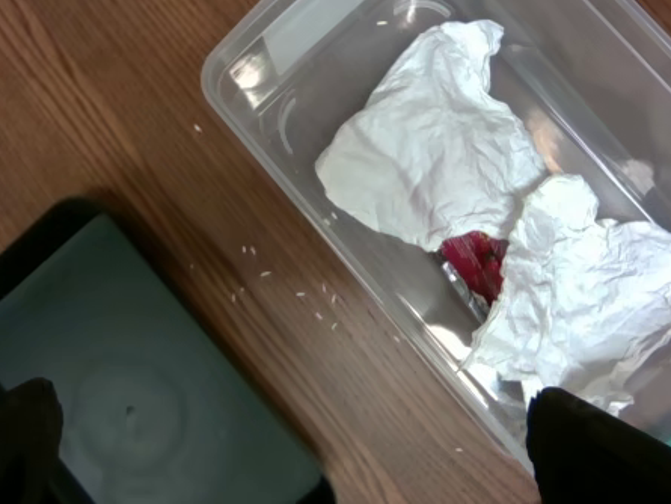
(1) Relative to my fingertips, how far to the side is the white napkin located at (432, 169)?
Solution: right 8.4 centimetres
(2) If we only count the gripper's forward direction, how far is the white napkin located at (432, 169) from the fingertips?
Solution: approximately 22.1 centimetres
